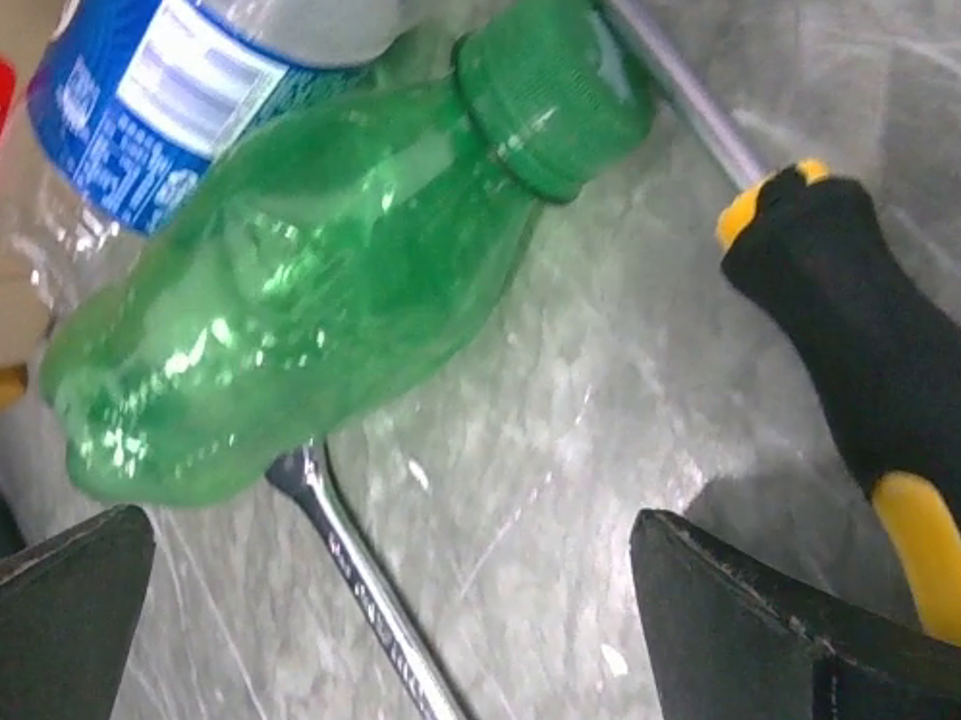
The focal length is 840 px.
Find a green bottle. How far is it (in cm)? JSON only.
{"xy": [321, 278], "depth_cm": 14.4}
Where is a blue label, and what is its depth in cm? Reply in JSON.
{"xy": [151, 87], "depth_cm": 16.7}
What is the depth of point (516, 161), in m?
0.14
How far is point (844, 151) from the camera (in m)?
0.12
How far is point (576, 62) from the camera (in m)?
0.13
